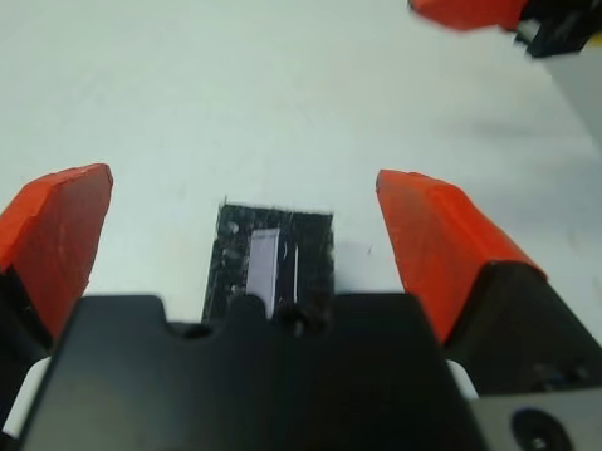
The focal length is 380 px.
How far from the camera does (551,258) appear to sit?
10.05 inches

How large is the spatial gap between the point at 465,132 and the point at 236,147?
0.622 ft

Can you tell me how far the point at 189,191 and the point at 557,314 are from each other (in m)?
0.191

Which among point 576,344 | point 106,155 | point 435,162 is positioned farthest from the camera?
point 435,162

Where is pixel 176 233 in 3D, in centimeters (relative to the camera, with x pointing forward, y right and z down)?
(20.6, -7.0, 0.4)

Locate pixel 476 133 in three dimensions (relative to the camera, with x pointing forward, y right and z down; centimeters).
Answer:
(32.6, 14.0, -7.4)

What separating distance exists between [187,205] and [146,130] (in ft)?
0.229

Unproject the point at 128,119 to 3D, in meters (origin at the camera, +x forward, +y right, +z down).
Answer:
(0.246, -0.119, -0.073)

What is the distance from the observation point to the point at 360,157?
0.274 m

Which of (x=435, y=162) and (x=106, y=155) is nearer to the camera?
(x=106, y=155)

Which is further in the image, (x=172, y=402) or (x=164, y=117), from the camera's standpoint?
(x=164, y=117)

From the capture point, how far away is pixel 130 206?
20.7cm

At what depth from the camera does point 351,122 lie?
29.7 cm

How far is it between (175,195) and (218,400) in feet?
0.620

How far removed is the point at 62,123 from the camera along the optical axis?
0.752 feet

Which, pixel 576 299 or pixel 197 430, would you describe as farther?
pixel 576 299

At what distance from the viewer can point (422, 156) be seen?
29.2 centimetres

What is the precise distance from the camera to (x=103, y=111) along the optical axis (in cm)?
24.5

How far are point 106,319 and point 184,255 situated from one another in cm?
15.0

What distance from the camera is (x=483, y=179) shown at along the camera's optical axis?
11.40 inches

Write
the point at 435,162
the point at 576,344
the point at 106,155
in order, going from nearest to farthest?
the point at 576,344
the point at 106,155
the point at 435,162

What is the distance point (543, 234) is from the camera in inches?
10.52

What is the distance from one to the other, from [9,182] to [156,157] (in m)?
0.086
